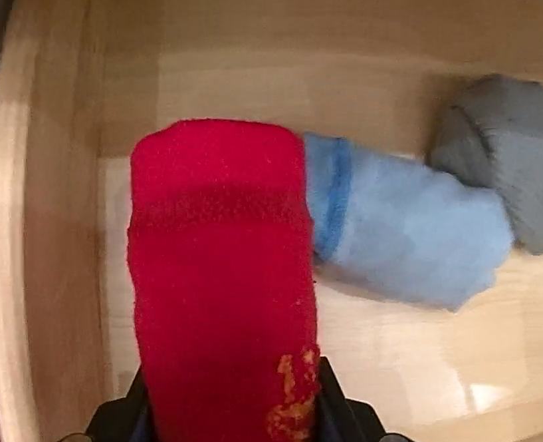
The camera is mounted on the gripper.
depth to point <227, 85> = 18.0 centimeters
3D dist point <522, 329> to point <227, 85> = 19.2 centimeters
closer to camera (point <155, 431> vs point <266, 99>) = Point <155, 431>
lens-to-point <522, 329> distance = 18.1 centimeters
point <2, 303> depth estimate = 9.6 centimeters
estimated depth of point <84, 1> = 13.9 centimeters
